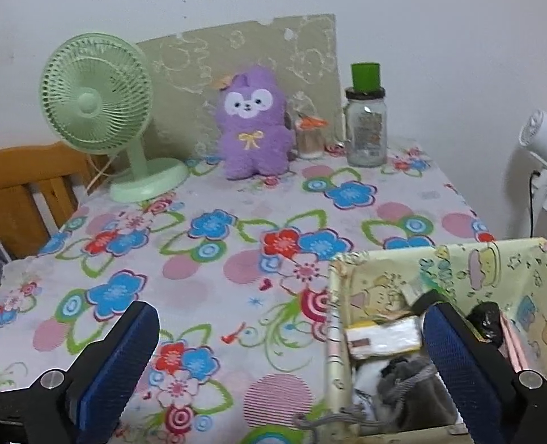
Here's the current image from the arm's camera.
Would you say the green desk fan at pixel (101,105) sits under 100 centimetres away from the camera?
Yes.
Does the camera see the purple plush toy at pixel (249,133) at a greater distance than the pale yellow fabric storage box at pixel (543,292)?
Yes.
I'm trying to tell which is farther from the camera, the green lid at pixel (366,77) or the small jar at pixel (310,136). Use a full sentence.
Given the green lid at pixel (366,77) and the small jar at pixel (310,136), the farther one from the lens is the small jar.
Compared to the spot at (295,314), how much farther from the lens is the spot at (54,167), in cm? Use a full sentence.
The camera's distance to the spot at (54,167) is greater than its distance to the spot at (295,314) by 40.8 centimetres.
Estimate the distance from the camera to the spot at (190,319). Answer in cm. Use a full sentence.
Along the camera's viewing axis, the spot at (190,319) is 36.3 centimetres out.
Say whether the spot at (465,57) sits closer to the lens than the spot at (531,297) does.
No.
